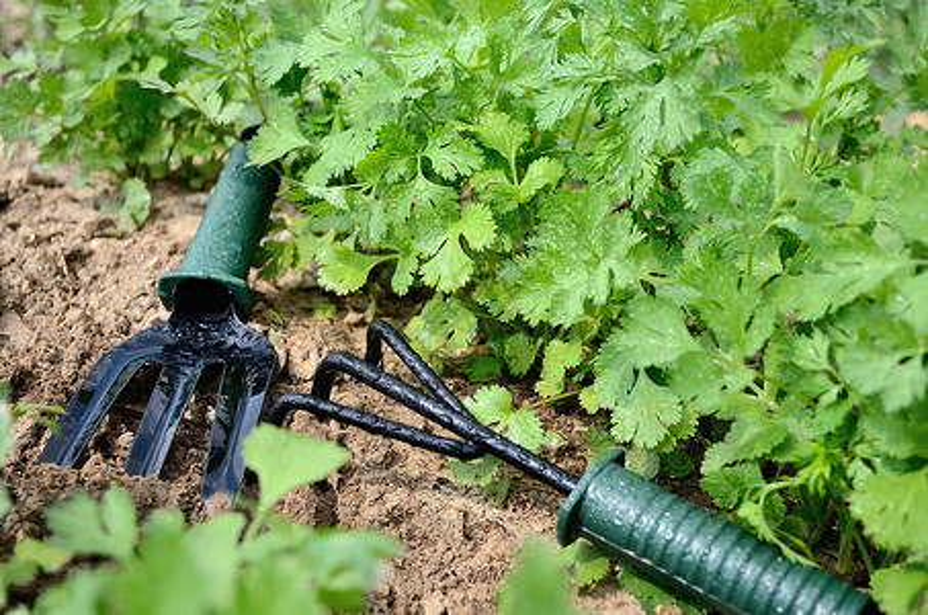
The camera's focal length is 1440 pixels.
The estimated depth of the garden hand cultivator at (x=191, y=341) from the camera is 0.692 m.
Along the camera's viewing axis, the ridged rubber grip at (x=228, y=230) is 0.721 m out.
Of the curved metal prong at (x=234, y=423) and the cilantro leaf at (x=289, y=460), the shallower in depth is the cilantro leaf.
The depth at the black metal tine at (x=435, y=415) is 0.623 m.
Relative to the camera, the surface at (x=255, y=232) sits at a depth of 0.731 m.
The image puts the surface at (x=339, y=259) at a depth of 0.691 m.
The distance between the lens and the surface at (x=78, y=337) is 0.705 m.
